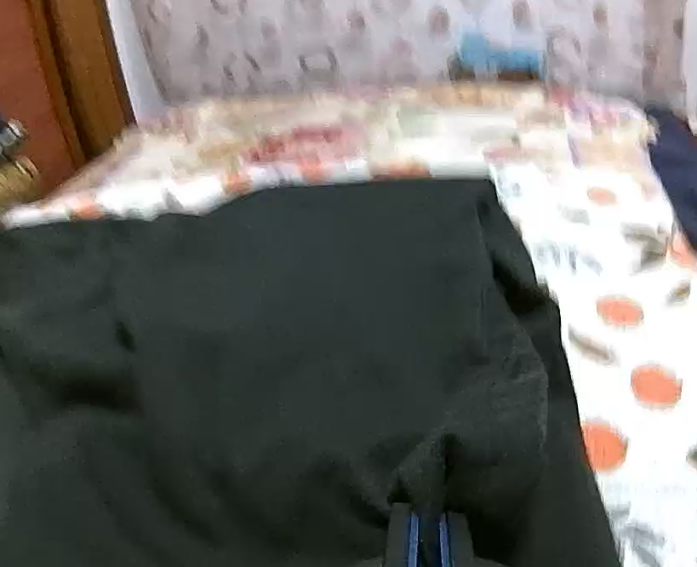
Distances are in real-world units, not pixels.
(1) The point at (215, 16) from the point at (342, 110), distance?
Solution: 110.8 cm
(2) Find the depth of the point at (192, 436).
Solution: 18.6 cm
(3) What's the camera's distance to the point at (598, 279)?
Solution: 27.2 cm
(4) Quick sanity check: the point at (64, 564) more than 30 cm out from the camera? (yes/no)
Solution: no
